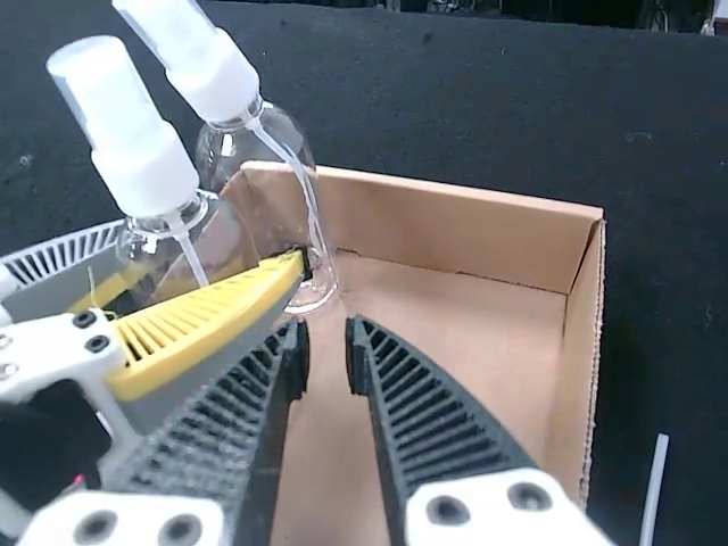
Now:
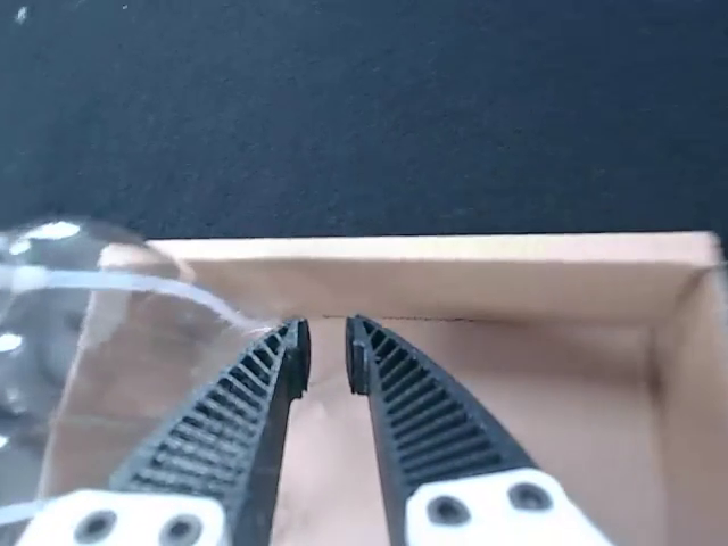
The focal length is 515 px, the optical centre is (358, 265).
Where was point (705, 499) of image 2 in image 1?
[579, 352]
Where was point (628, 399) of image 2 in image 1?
[545, 330]
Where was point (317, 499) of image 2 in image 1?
[324, 358]
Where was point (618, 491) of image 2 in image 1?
[528, 378]
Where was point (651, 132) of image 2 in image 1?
[591, 194]
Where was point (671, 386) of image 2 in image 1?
[572, 312]
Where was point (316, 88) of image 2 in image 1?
[382, 127]
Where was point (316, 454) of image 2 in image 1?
[330, 331]
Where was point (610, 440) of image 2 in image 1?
[529, 350]
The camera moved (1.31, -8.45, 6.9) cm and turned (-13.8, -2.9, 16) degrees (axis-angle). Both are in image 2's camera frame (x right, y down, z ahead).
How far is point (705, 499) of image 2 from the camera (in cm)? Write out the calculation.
Same point in image 1: (579, 352)
Lens distortion: small
Without the rotation = (579, 352) rotated by (13.8, 2.9, -16) degrees = (610, 160)
Shift in y = 160 - 499 = -339 px
Pixels from centre = 160 - 265 = -105 px
Depth = (focal length · move down - pixels from centre · move ahead) / shift = (515 · (-8.45) - (-105) · 6.9) / (-339) = (-4351.75 - (-724.5)) / (-339) = -3627.25 / (-339) = 10.7 cm
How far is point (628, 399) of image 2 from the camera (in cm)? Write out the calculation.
Same point in image 1: (545, 330)
Lens distortion: small
Without the rotation = (545, 330) rotated by (13.8, 2.9, -16) degrees = (571, 147)
Shift in y = 147 - 399 = -252 px
Pixels from centre = 147 - 265 = -118 px
Depth = (focal length · move down - pixels from centre · move ahead) / shift = (515 · (-8.45) - (-118) · 6.9) / (-252) = (-4351.75 - (-814.2)) / (-252) = -3537.55 / (-252) = 14.0 cm
